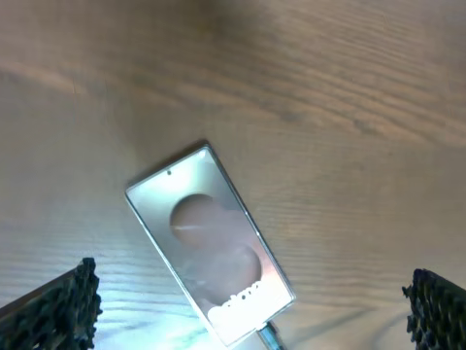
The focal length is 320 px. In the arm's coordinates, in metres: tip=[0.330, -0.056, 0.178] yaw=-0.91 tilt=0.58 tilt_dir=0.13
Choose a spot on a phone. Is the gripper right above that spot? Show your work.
Phone: at (184, 200)
Where the gripper would land: (194, 222)
Error right in the picture ≈ -0.007 m
Error up in the picture ≈ 0.018 m
Picture right, in the arm's axes = (cos(yaw), sin(yaw)) = (cos(-0.91), sin(-0.91)) = (0.614, -0.790)
Picture up, in the arm's axes = (-sin(yaw), cos(yaw)) = (0.790, 0.614)
Move = error right × picture right + error up × picture up = -0.007 × (0.614, -0.790) + 0.018 × (0.790, 0.614) = (0.010, 0.017) m
Target = tip + move = (0.330, -0.056) + (0.010, 0.017) = (0.340, -0.039) m
Length of the move = √(0.010² + 0.017²) = 0.01972 m
Lined up (within 0.02 m)? 0.01972 < 0.02, so yes
